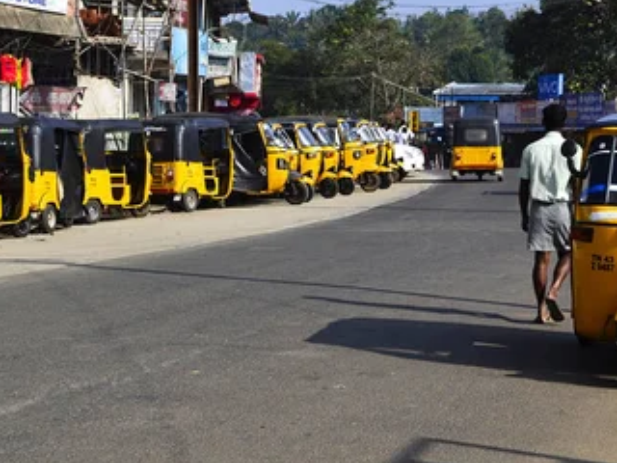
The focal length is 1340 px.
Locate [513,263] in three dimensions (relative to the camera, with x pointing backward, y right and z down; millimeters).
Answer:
(-19424, 2920, 454)

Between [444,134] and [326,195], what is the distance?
1492 inches

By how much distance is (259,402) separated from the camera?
29.7ft

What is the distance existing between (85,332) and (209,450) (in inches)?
180

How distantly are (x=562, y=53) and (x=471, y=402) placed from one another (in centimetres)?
7105

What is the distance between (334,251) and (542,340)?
914 centimetres

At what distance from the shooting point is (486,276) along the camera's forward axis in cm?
1752

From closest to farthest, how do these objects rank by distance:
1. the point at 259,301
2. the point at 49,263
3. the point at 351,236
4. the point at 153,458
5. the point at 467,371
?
the point at 153,458
the point at 467,371
the point at 259,301
the point at 49,263
the point at 351,236

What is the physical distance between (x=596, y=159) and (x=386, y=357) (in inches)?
90.6

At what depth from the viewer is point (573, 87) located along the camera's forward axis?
255ft

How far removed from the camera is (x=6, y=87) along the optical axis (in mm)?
36303

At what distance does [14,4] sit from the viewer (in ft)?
111

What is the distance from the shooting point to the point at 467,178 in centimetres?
5791

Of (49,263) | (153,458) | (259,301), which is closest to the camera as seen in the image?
(153,458)

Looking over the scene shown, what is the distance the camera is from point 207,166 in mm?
34408

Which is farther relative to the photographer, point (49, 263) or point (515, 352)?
point (49, 263)

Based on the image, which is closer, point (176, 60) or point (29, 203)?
point (29, 203)

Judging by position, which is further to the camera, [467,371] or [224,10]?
[224,10]

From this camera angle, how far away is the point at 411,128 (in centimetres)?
7743

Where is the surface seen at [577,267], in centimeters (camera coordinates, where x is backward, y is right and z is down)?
(-1032, 203, 27)

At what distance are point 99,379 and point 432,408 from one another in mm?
2430

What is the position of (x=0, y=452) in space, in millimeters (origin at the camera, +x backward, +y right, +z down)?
(-7406, -1715, 1234)

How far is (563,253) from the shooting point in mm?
13007
